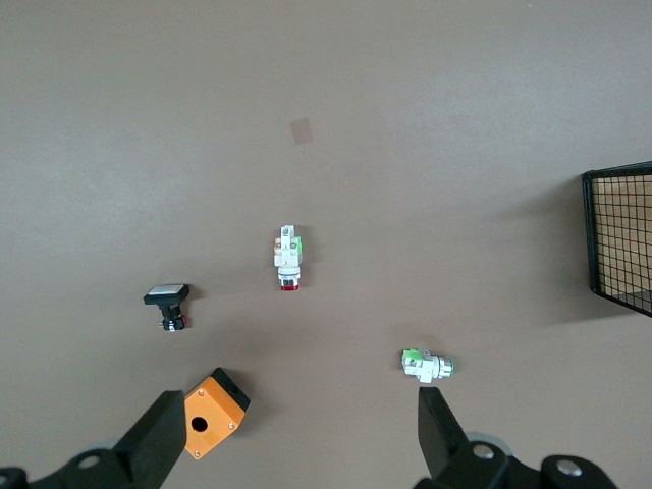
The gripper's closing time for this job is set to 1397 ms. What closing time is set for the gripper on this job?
1397 ms

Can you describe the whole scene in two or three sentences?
A few small parts, two mostly white and one black, lie spread out on a plain grey surface. An orange-and-black box sits by the left gripper finger, and part of a black wire-mesh basket shows at the right edge. The two dark gripper fingers reach in from the bottom of the view.

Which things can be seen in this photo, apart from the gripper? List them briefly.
Two white switch-like parts, a small black part, an orange-and-black box, a black mesh basket

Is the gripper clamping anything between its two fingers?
No, the fingers are spread wide apart with nothing clamped between them.

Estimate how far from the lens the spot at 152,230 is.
It's roughly 535 mm from the lens.

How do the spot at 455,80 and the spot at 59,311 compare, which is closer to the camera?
Looks like the spot at 455,80.

